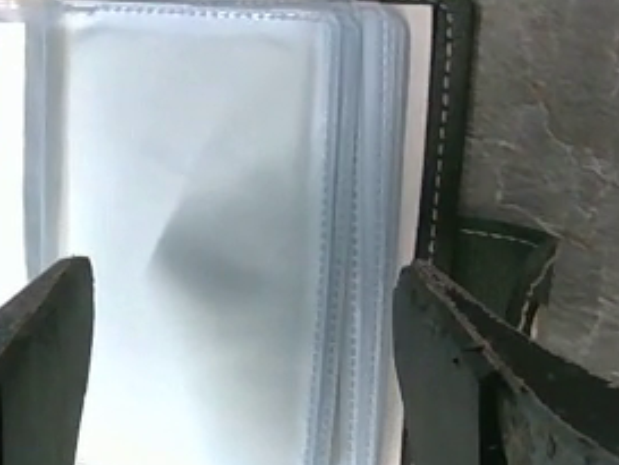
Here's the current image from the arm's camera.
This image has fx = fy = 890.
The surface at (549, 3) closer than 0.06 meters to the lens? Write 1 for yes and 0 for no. 0
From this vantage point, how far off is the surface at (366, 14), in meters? 0.156 meters.
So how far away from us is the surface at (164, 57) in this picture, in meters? 0.162 meters.
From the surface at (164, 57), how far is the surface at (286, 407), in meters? 0.070 meters.
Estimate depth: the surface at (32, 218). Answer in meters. 0.177 meters.
